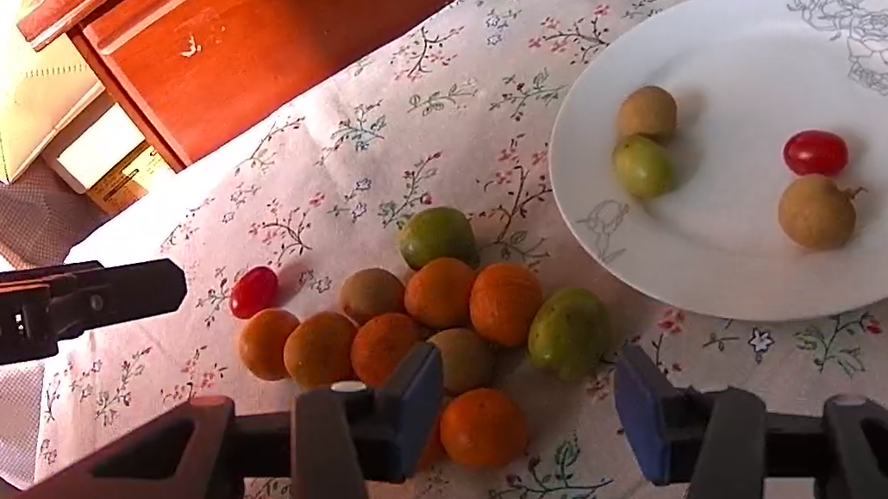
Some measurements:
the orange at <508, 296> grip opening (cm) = 2.6
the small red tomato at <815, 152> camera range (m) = 0.233
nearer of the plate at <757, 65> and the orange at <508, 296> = orange
